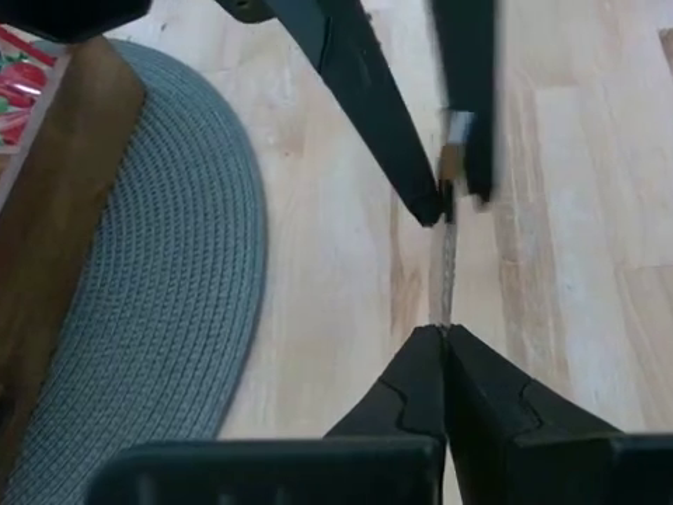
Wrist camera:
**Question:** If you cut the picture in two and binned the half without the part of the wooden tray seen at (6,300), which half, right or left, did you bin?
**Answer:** right

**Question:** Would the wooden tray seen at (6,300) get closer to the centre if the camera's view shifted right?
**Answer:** no

